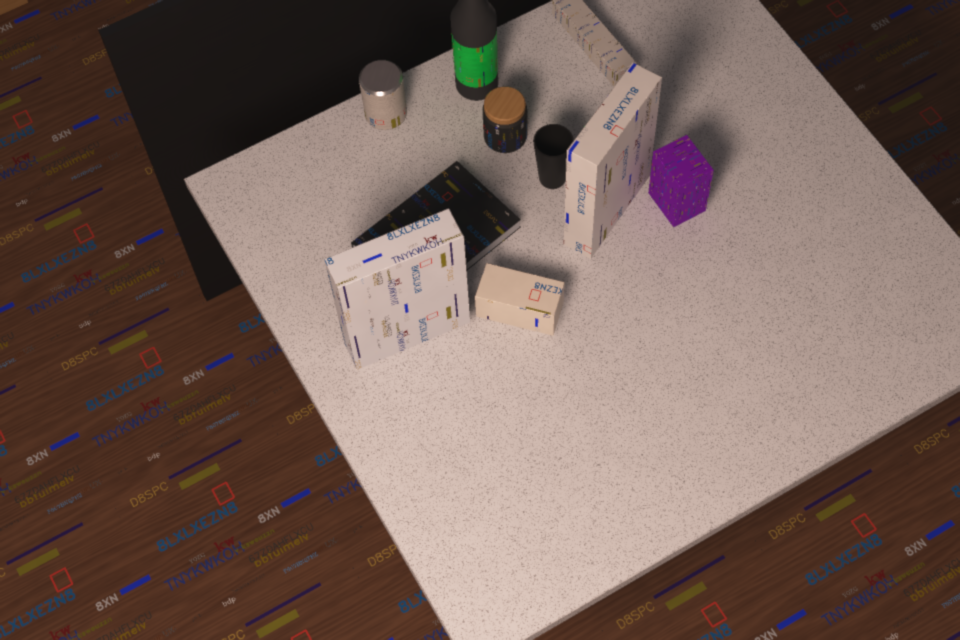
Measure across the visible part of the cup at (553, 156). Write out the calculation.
True span ≈ 11.0 cm
Endpoints: (553, 124), (553, 188)
Span in pixels = 188 - 124 = 64 px
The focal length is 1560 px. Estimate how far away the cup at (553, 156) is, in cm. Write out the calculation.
Depth = focal length · true span / span in pixels = 1560 · 11.0 / 64 = 268.1 cm
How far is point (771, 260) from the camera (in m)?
2.564
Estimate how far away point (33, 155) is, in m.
3.734
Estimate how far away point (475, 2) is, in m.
2.524
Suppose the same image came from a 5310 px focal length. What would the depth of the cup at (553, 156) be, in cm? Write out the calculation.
Depth = focal length · true span / span in pixels = 5310 · 11.0 / 64 = 912.7 cm
